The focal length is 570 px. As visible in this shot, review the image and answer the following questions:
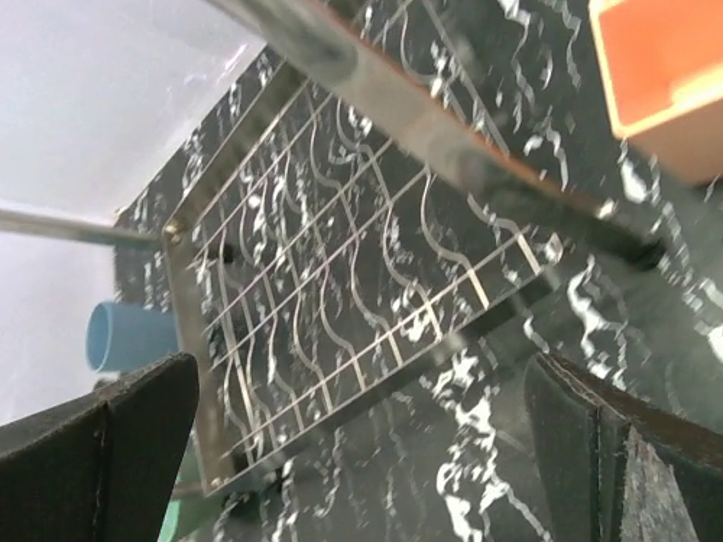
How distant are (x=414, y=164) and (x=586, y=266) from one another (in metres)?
0.17

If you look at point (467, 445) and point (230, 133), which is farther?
point (230, 133)

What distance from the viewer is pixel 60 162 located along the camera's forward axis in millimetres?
821

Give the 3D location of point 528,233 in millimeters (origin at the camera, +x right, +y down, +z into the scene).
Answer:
(109, -24, 366)

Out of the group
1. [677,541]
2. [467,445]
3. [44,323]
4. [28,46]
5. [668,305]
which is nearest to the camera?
[677,541]

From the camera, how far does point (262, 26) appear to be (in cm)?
18.6

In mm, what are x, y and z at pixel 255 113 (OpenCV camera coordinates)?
(-114, -170, 631)

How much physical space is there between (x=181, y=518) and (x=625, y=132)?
1.659ft

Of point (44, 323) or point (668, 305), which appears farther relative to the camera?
point (44, 323)

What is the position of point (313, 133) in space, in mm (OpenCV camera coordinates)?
(-46, -132, 561)

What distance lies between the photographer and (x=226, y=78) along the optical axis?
2.325ft

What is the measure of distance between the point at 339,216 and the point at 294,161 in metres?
0.10

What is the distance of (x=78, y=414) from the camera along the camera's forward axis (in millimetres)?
98

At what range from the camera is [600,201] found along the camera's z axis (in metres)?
0.33

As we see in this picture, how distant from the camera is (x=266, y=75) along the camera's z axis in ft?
2.11

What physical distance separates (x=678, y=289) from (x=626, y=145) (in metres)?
0.09

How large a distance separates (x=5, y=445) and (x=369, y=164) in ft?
1.41

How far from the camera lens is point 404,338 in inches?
17.03

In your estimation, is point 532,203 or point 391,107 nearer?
point 391,107

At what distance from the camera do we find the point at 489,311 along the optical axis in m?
0.35

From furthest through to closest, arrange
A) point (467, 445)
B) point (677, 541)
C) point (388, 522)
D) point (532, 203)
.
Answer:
point (388, 522)
point (467, 445)
point (532, 203)
point (677, 541)

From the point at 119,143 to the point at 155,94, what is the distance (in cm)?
11.1

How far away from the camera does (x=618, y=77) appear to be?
25.0cm
